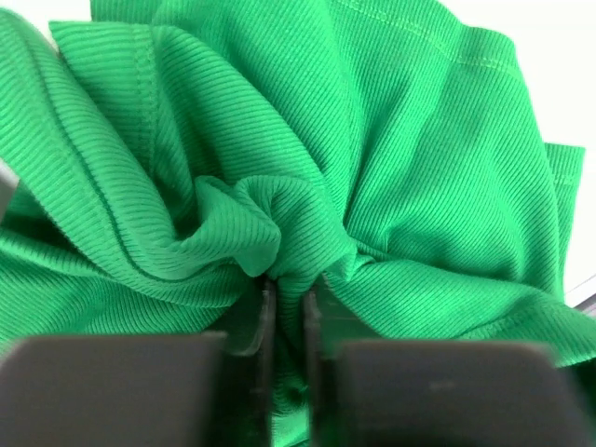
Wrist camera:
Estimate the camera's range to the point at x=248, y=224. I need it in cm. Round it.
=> About 11 cm
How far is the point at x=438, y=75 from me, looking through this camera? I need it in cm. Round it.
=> About 14 cm
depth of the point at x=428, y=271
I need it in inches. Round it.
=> About 6 in
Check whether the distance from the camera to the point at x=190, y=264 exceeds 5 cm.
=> Yes
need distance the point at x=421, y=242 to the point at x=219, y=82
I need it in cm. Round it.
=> About 10 cm
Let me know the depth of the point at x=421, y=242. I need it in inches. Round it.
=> About 6 in
